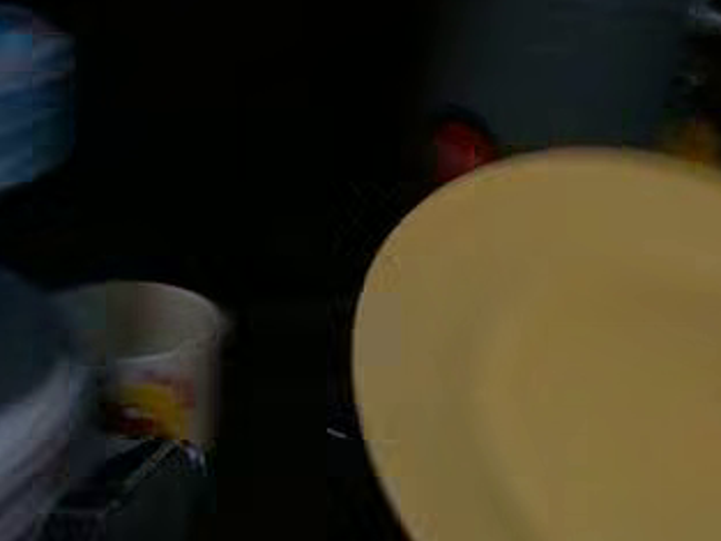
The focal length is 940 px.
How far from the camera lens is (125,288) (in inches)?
17.97

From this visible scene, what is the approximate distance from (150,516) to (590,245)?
208 mm

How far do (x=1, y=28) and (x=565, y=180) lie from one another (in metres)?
0.168

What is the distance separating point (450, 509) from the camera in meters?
0.207

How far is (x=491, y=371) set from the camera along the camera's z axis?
0.254 m

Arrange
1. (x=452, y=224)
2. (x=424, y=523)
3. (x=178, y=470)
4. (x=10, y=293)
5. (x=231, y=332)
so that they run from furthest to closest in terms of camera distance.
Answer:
(x=231, y=332) > (x=10, y=293) > (x=452, y=224) > (x=424, y=523) > (x=178, y=470)

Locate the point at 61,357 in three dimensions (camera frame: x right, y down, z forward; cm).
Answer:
(-10.0, 3.0, 31.7)

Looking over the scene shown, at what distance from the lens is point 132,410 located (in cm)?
40.3

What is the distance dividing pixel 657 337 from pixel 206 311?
0.231m

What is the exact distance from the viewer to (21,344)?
0.323m

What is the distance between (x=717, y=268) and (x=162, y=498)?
0.224 metres

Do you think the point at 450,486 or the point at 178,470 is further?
the point at 450,486

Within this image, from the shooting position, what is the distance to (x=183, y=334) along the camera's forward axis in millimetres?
440

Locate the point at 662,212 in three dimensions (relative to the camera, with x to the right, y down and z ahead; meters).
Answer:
(0.093, -0.018, 0.284)

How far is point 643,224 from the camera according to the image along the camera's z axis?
0.928ft

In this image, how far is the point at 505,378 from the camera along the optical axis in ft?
0.836

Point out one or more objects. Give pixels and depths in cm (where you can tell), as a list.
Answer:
- plate (680,438)
- mug (148,353): 43.3 cm

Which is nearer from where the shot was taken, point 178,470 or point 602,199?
point 178,470
